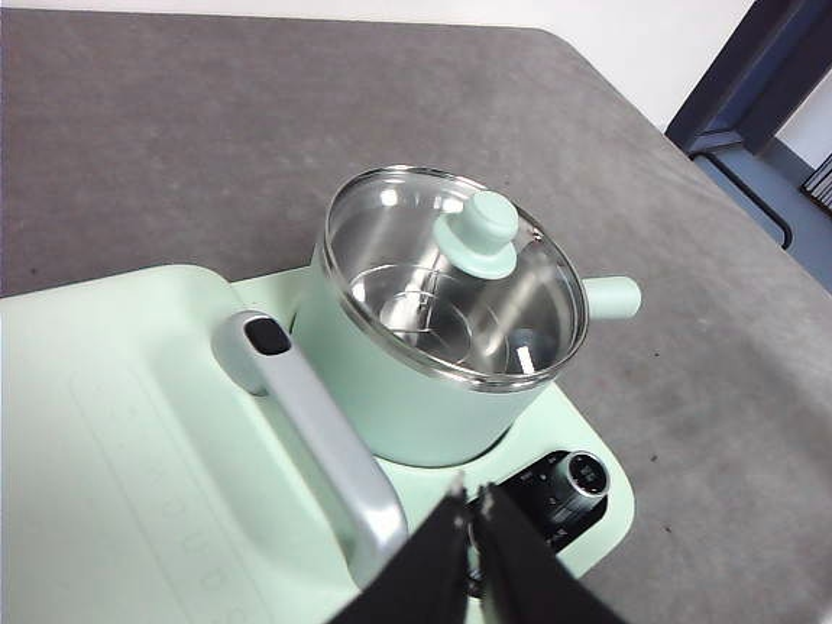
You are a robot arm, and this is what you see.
Query: Distance between end-effector fingertips and the knob at <580, 478>? I need it in m.
Result: about 0.286 metres
